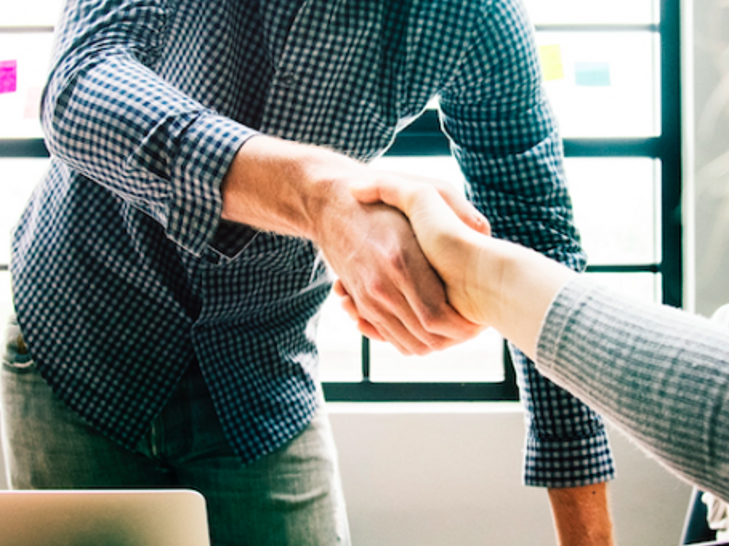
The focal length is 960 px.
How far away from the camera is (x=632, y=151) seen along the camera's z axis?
3.03m

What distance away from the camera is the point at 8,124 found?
3453 mm

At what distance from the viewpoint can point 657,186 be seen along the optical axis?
3.05 m

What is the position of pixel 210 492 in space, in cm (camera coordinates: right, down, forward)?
(-23, 33, 150)

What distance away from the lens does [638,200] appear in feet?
10.1

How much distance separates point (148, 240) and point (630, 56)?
209 cm

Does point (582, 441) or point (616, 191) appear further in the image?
point (616, 191)

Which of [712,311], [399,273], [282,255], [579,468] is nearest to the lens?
[399,273]

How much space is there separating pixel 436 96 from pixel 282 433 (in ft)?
1.91

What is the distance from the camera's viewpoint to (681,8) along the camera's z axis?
9.80ft

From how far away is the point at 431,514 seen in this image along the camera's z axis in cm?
290

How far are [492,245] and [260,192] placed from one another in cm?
27

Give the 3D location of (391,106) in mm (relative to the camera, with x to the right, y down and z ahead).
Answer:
(47, -258, 1537)

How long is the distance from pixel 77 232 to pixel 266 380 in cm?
35

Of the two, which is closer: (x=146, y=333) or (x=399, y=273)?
(x=399, y=273)

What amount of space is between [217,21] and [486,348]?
1.92 metres

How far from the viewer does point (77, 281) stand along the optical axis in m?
1.53

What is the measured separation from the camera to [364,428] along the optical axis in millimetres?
2954

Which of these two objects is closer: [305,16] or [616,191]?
[305,16]

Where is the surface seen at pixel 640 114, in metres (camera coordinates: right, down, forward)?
(0.90, -0.52, 3.08)

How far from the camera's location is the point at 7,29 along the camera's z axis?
11.4 feet

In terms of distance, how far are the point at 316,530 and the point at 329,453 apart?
0.14m

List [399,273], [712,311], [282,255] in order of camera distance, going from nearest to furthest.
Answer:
1. [399,273]
2. [282,255]
3. [712,311]
